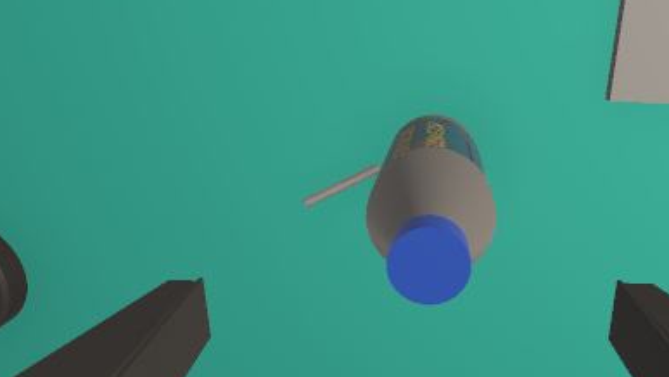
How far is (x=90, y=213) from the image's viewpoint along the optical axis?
0.398 m

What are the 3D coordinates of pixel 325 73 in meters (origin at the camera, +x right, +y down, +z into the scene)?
(-0.004, -0.071, 0.339)

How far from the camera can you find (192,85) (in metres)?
0.357

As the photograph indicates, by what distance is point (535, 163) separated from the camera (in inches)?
12.92

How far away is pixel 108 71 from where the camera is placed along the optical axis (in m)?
0.366

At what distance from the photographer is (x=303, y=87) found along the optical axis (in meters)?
0.344

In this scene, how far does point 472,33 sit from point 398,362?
0.236m

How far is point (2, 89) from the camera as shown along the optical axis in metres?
0.383

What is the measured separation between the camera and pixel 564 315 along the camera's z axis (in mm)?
353

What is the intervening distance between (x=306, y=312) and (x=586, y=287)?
19.9 centimetres

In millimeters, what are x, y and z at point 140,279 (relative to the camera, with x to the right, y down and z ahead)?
(-137, 66, 406)

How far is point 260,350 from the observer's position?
1.331ft
